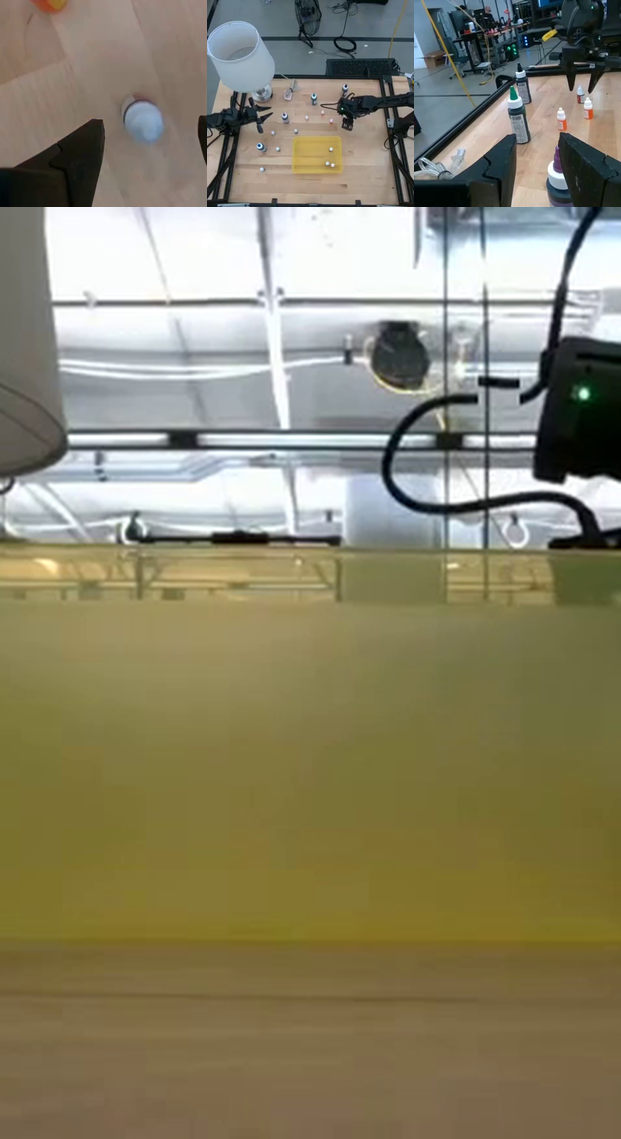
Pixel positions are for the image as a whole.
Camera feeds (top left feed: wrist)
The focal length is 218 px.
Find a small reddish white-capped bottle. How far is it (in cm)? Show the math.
Pixel: (142, 121)
Edge pixels: (128, 131), (156, 106)
Size in pixels = sqrt((156 - 128)^2 + (131 - 106)^2) = 38 px
Real size ≈ 1.7 cm
Distance from the camera = focal length * real size / size in pixels = 218 * 1.7 / 38 = 9.8 cm
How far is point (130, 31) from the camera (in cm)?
12.7
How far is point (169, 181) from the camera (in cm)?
13.6
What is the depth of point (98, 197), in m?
0.133
